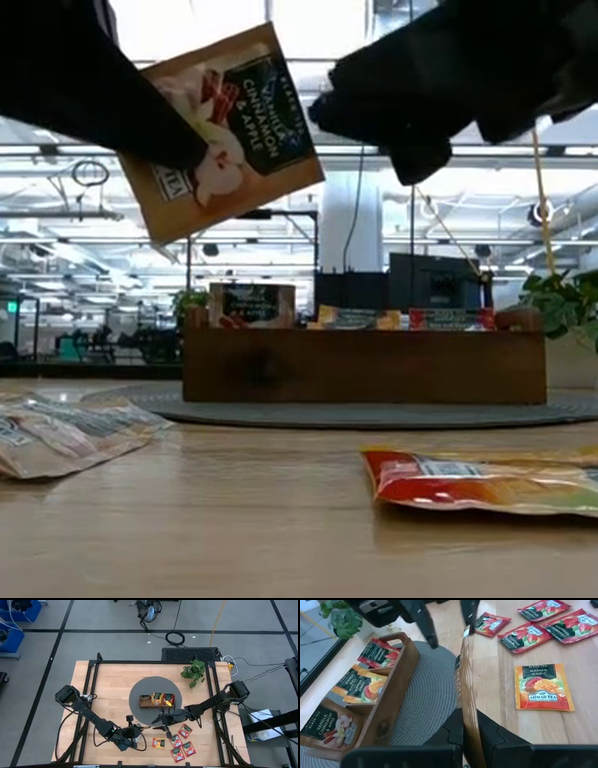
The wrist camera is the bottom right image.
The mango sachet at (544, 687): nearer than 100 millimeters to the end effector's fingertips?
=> No.
